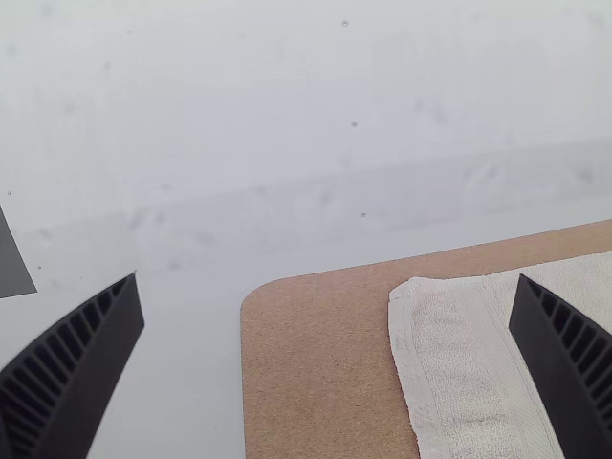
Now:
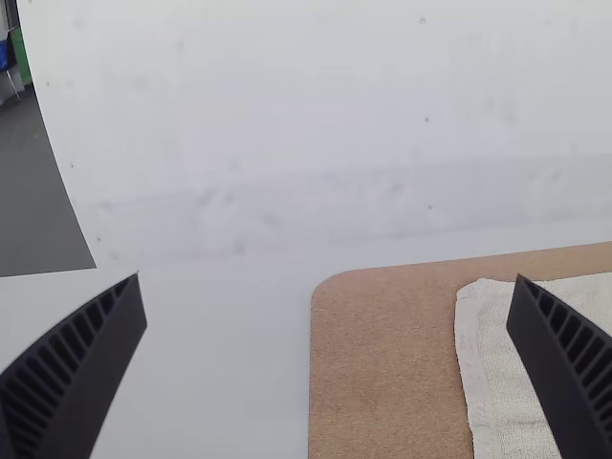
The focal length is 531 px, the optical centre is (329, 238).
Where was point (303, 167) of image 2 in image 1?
[231, 182]
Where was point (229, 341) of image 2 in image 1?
[161, 358]
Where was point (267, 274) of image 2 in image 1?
[196, 289]
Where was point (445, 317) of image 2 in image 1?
[378, 320]
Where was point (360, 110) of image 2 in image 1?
[285, 120]
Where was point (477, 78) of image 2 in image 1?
[403, 80]
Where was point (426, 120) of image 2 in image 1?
[353, 125]
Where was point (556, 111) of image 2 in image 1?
[487, 107]
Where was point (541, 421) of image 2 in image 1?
[490, 417]
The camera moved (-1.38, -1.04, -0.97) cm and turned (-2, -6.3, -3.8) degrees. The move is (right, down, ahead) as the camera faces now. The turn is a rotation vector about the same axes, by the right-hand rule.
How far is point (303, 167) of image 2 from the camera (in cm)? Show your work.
Same point in image 1: (231, 182)
Lens distortion: small
With the camera's turn undone = (231, 182) rotated by (2, 6.3, 3.8) degrees = (295, 160)
Parallax in x = 295 − 303 = -8 px, too small to triangulate
Depth by eye ≈ 77.7 cm
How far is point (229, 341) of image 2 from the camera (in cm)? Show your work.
Same point in image 1: (161, 358)
Lens distortion: too large to triangulate
Depth by eye ≈ 42.0 cm
